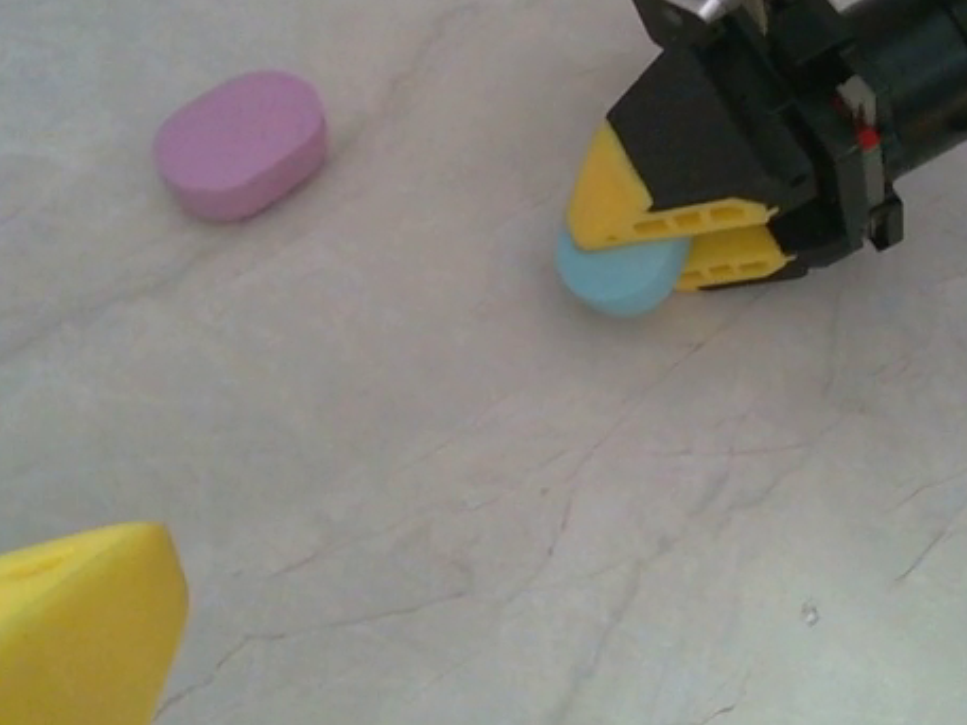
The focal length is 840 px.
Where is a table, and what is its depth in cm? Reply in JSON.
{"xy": [565, 547], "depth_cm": 25.3}
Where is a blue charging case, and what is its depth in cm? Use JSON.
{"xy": [607, 283], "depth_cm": 26.7}
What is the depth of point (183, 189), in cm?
27.2
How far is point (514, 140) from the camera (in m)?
0.329
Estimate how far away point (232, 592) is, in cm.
23.3
